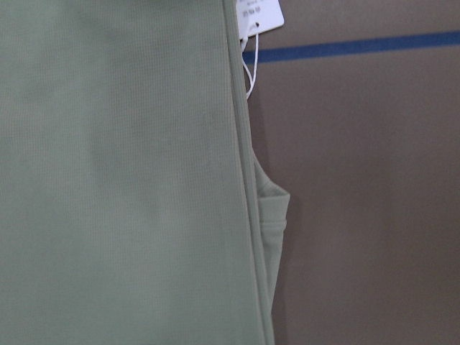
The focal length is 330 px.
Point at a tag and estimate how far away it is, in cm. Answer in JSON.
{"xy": [264, 12], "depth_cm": 24.7}
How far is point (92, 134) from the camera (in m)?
0.256
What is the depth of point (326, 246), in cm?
24.6
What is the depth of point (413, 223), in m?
0.238
